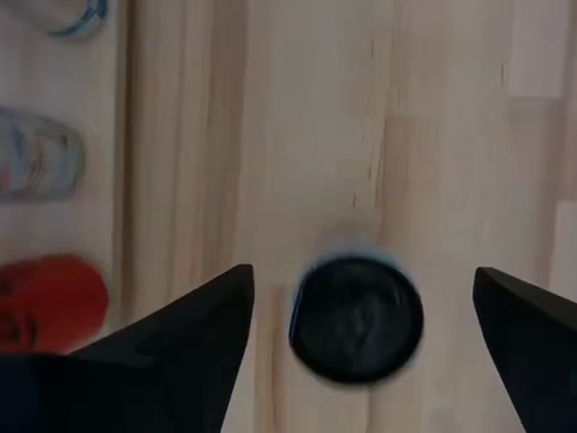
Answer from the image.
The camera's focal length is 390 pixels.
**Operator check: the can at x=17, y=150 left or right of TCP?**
I'm going with left.

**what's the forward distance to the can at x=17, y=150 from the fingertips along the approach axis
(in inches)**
Around 4.3 in forward.

